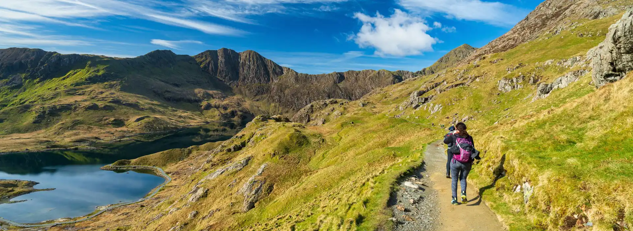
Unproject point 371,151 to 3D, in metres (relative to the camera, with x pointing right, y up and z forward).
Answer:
(8.76, -5.70, 38.81)

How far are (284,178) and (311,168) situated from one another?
6.49 m

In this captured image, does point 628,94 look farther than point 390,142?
No

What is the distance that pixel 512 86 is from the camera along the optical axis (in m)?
76.7

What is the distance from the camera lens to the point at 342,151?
1993 inches

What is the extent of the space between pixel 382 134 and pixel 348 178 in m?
22.7

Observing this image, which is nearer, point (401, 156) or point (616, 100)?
point (616, 100)

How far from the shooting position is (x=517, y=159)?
14855 mm

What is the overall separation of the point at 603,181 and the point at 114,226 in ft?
323

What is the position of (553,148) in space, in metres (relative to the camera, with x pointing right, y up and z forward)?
(14.57, -2.01, 14.92)

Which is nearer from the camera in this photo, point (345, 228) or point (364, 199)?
point (345, 228)

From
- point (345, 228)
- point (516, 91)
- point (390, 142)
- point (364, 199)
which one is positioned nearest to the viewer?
point (345, 228)

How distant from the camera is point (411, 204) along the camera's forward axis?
15452mm

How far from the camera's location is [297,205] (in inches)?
1249

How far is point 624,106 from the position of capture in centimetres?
1503

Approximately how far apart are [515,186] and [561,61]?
84.1m

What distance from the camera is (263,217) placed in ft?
115

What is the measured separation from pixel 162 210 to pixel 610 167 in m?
80.5

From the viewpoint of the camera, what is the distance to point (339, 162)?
145 feet

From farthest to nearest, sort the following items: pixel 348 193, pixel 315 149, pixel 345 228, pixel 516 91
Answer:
pixel 516 91, pixel 315 149, pixel 348 193, pixel 345 228

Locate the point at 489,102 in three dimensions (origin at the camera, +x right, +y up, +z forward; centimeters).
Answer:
(5550, 412, 7797)

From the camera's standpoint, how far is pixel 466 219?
12593 mm

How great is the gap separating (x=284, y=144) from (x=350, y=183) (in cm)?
3970
